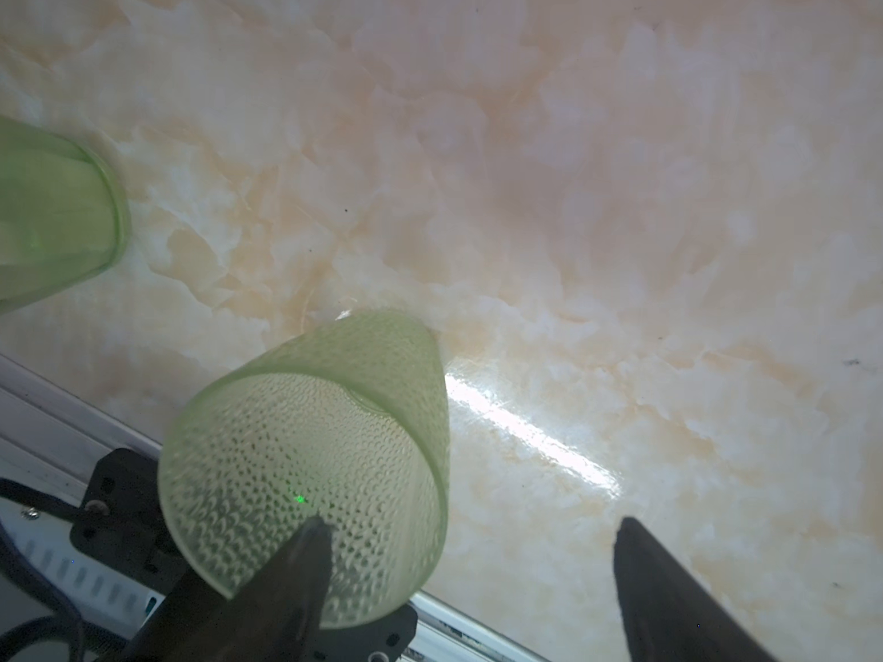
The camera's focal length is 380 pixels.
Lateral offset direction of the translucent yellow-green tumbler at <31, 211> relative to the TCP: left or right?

left

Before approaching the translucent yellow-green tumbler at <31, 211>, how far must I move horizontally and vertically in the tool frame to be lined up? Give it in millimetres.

left by 155, up by 59

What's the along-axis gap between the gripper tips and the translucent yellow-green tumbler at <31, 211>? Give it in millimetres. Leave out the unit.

80

